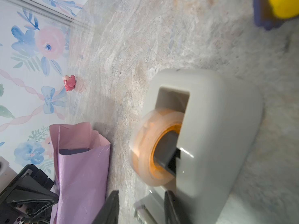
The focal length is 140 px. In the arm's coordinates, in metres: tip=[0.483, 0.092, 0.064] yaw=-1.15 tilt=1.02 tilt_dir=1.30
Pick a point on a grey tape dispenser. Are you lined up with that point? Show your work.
Grey tape dispenser: pixel (209, 136)
Where the gripper would land, going straight down: (159, 191)
Error right in the image ≈ 0.048 m
Error up in the image ≈ 0.040 m
Image right, in the arm's axes = (cos(yaw), sin(yaw)) = (cos(-1.15), sin(-1.15)) = (0.408, -0.913)
Image up, in the arm's axes = (-sin(yaw), cos(yaw)) = (0.913, 0.408)
Move = error right × image right + error up × image up = 0.048 × (0.408, -0.913) + 0.040 × (0.913, 0.408) = (0.056, -0.028) m
Goal = tip + move = (0.483, 0.092) + (0.056, -0.028) = (0.539, 0.064) m
Distance to move = √(0.056² + (-0.028)²) = 0.063 m
Lined up (within 0.02 m)? 0.063 ≥ 0.02, so no
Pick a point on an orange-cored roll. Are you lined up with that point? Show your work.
Orange-cored roll: pixel (147, 147)
Where the gripper would land, going straight down: (159, 191)
Error right in the image ≈ 0.020 m, ignoring height (the point only appears left of the landing spot because of the viewpoint)
Error up in the image ≈ 0.034 m
Image right, in the arm's axes = (cos(yaw), sin(yaw)) = (cos(-1.15), sin(-1.15)) = (0.408, -0.913)
Image up, in the arm's axes = (-sin(yaw), cos(yaw)) = (0.913, 0.408)
Move = error right × image right + error up × image up = 0.020 × (0.408, -0.913) + 0.034 × (0.913, 0.408) = (0.039, -0.004) m
Goal = tip + move = (0.483, 0.092) + (0.039, -0.004) = (0.522, 0.088) m
Distance to move = √(0.039² + (-0.004)²) = 0.039 m
Lined up (within 0.02 m)? 0.039 ≥ 0.02, so no
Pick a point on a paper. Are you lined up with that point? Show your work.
Paper: pixel (82, 178)
Where the gripper would land, going straight down: (159, 191)
Error right in the image ≈ -0.156 m
Error up in the image ≈ -0.021 m, ignoring height (the point only appears above the landing spot because of the viewpoint)
Image right, in the arm's axes = (cos(yaw), sin(yaw)) = (cos(-1.15), sin(-1.15)) = (0.408, -0.913)
Image up, in the arm's axes = (-sin(yaw), cos(yaw)) = (0.913, 0.408)
Move = error right × image right + error up × image up = -0.156 × (0.408, -0.913) + (-0.021) × (0.913, 0.408) = (-0.083, 0.134) m
Goal = tip + move = (0.483, 0.092) + (-0.083, 0.134) = (0.400, 0.226) m
Distance to move = √((-0.083)² + 0.134²) = 0.158 m
Lined up (within 0.02 m)? 0.158 ≥ 0.02, so no
